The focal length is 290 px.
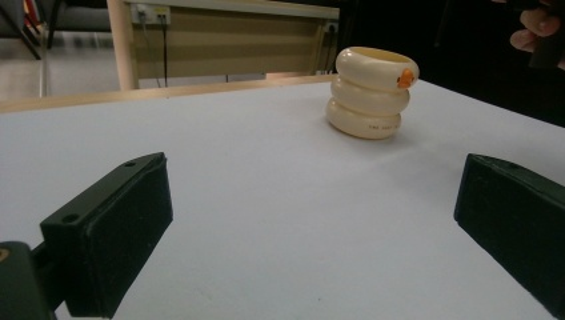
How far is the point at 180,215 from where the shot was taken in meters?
0.22

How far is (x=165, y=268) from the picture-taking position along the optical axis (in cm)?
17.9

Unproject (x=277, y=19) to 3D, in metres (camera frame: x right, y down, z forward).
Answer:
(-0.028, -0.818, 1.674)

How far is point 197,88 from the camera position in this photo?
0.51 m

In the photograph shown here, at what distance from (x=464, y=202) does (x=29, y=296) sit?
10.6 cm

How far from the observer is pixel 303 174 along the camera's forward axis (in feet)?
0.95

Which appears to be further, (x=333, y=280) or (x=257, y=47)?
(x=257, y=47)

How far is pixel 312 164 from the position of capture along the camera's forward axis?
0.31 meters

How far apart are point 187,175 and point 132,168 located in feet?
0.62

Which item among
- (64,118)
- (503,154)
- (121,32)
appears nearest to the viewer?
(64,118)

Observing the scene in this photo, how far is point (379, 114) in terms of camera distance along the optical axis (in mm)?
355

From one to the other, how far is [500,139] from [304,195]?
0.37 meters

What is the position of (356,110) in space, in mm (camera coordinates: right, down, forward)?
(92, -63, 360)

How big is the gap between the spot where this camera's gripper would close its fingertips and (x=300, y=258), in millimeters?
111

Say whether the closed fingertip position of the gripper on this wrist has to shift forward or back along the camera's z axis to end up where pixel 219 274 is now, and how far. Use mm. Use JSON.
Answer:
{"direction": "forward", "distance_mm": 70}

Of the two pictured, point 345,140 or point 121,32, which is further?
point 121,32

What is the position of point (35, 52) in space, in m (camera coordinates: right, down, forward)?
(-2.194, -0.955, 2.548)

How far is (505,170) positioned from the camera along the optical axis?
0.254 feet

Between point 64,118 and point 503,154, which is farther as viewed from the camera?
point 503,154

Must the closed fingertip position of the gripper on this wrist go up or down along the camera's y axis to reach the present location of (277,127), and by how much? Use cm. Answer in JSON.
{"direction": "up", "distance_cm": 4.5}

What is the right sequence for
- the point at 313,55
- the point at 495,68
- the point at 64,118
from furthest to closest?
the point at 313,55 > the point at 495,68 > the point at 64,118

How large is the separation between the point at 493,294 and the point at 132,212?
23.4 cm

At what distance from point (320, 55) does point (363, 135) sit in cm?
167.9

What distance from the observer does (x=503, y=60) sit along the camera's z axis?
796 millimetres

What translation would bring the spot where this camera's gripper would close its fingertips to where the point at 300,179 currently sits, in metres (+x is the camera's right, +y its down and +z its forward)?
(0.008, 0.017, 0.171)

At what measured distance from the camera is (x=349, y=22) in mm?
1463

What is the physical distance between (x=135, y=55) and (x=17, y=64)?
170.2 cm
